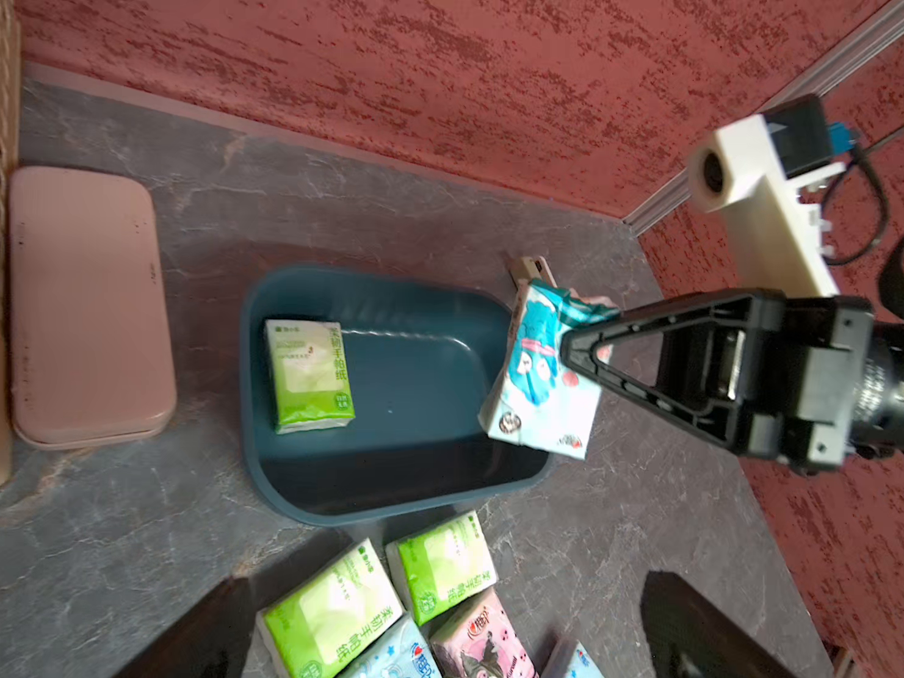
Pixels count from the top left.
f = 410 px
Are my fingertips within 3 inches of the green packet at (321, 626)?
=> No
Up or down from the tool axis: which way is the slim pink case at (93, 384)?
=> Down
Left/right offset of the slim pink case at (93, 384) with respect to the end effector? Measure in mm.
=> 194 millimetres left
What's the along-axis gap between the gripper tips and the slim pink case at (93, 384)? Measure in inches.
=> 5.3 inches
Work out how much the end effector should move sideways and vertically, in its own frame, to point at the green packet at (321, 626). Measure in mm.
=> 74 millimetres left and 149 millimetres down
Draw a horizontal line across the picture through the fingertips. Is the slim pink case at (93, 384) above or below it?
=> Above
